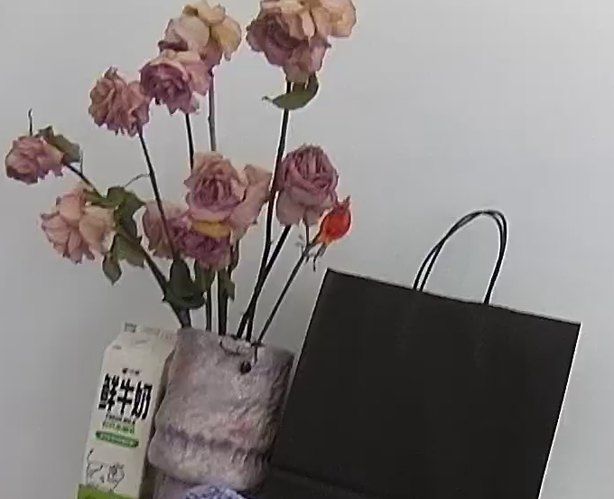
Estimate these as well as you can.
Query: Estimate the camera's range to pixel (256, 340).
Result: Approx. 27.1 inches.
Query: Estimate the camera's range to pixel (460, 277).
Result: Approx. 28.2 inches.
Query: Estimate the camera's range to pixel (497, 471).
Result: Approx. 21.8 inches.
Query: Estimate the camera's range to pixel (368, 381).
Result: Approx. 24.6 inches.
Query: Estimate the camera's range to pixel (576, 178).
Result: Approx. 28.2 inches.
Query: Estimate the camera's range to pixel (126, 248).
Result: Approx. 26.8 inches.
